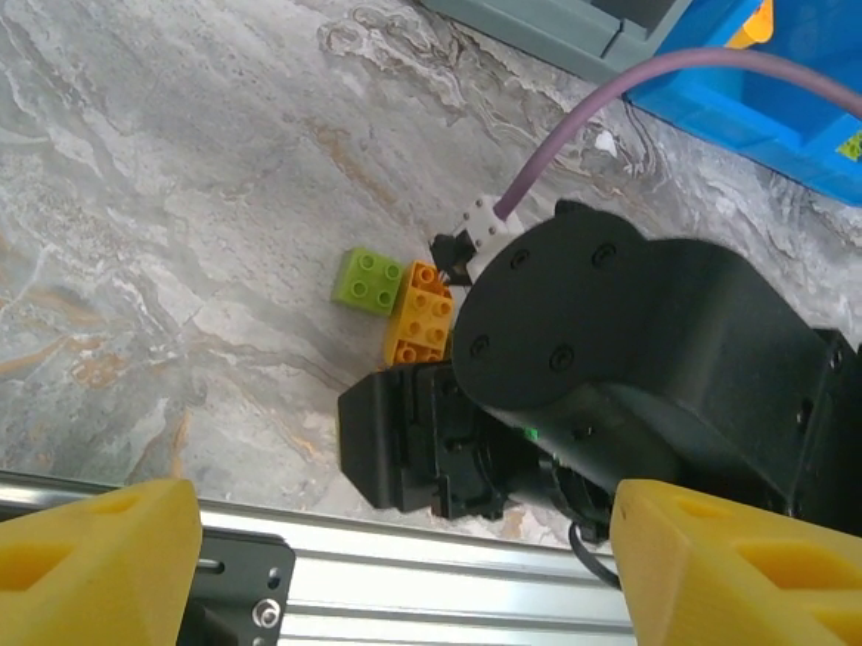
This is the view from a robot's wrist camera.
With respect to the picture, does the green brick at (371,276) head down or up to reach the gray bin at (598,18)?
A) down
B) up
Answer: B
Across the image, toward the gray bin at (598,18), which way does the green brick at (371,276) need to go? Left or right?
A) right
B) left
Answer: A
